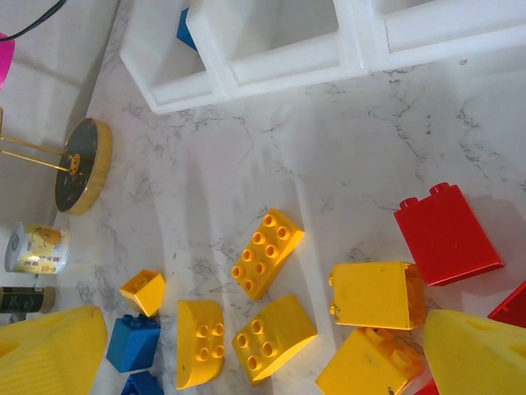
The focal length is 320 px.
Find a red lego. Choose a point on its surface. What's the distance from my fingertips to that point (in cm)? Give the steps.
Where the fingertips would meet: pixel (264, 325), depth ≈ 9.3 cm
Red lego: pixel (448, 234), depth ≈ 14.7 cm
Forward = object depth − fingertip depth = 14.7 − 9.3 = 5.4 cm
Right of the fingertips ≈ 8.4 cm
Down from the fingertips ≈ -2.0 cm
Straight-line distance = √(forward² + right² + down²) = √(5.4² + 8.4² + (-2.0)²) = 10.2 cm
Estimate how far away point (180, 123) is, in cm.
36.9
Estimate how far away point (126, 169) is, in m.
0.43
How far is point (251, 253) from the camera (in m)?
0.24
